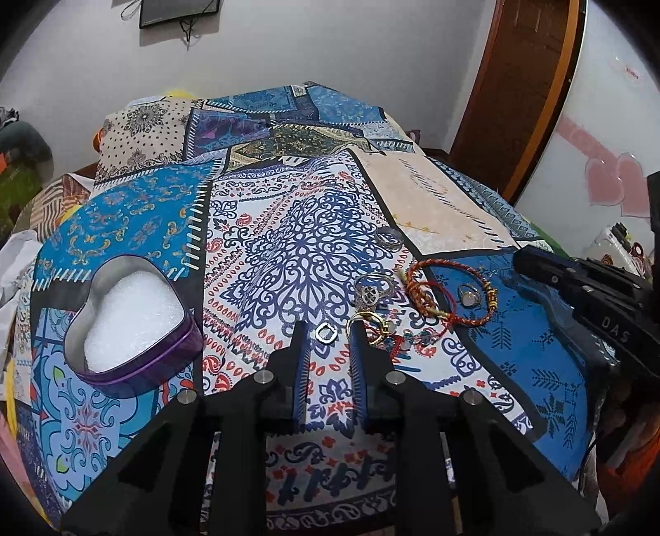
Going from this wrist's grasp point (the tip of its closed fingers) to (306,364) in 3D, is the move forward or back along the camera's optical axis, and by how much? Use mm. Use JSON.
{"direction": "back", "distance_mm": 31}

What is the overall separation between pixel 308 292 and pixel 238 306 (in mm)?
60

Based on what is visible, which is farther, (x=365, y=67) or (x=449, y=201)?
(x=365, y=67)

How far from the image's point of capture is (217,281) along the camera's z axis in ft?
0.597

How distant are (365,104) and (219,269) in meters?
0.693

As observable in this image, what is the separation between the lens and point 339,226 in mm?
176

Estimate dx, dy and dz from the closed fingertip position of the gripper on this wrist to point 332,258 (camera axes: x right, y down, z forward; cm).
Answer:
(0.1, -3.9, 2.6)

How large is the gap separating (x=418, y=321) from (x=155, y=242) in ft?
0.742

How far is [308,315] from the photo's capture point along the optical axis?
130mm

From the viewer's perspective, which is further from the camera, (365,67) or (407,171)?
(365,67)

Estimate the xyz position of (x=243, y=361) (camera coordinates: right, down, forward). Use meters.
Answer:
(-0.041, 0.046, 0.110)

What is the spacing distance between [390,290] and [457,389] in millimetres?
70

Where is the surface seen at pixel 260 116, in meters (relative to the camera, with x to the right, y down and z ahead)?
(-0.182, -0.386, 0.554)

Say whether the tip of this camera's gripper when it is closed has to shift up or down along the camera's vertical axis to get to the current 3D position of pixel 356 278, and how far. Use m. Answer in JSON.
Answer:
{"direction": "up", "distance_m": 0.027}

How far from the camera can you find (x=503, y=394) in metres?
0.088

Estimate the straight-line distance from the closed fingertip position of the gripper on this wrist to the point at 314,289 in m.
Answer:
0.026

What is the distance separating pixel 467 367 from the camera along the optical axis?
0.107m

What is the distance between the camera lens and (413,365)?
11.2cm

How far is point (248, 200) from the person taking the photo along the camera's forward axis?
0.797 ft

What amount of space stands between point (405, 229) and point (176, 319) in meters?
0.175

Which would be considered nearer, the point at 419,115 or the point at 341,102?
the point at 341,102

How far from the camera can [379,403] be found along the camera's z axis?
7.0cm

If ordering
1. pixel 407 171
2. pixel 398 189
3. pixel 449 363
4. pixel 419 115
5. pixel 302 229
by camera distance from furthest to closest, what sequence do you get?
pixel 419 115
pixel 407 171
pixel 398 189
pixel 302 229
pixel 449 363

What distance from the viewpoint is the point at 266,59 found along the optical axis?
0.976 meters

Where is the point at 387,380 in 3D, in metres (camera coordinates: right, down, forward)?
(0.019, 0.038, 0.076)

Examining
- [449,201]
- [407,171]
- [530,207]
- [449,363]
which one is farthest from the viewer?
[530,207]

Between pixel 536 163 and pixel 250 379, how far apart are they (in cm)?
134.1
